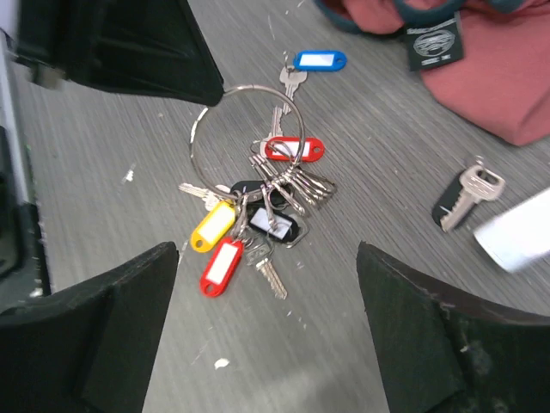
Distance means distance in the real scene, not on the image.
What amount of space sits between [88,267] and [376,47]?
317mm

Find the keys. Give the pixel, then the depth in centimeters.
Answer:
(258, 215), 26.0 centimeters

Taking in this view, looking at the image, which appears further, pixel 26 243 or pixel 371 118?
pixel 26 243

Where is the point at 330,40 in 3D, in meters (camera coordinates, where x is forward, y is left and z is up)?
(0.315, -0.056, 0.159)

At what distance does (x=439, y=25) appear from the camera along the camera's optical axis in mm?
257

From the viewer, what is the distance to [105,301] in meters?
0.087

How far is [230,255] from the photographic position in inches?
9.92

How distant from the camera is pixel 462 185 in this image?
0.227 meters

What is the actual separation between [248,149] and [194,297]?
130mm

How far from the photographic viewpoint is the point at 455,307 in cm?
7.6

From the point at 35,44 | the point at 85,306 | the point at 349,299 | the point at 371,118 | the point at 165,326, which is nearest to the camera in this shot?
the point at 85,306

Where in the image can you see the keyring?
(249, 87)

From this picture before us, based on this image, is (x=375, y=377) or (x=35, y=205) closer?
(x=375, y=377)

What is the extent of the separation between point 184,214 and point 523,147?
10.09 inches

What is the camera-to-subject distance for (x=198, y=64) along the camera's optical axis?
0.583 feet

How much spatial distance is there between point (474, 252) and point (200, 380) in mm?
199

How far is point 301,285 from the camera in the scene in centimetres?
23.4

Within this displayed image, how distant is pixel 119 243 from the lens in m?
0.290

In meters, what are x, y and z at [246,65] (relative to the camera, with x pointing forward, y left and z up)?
(0.331, 0.024, 0.142)
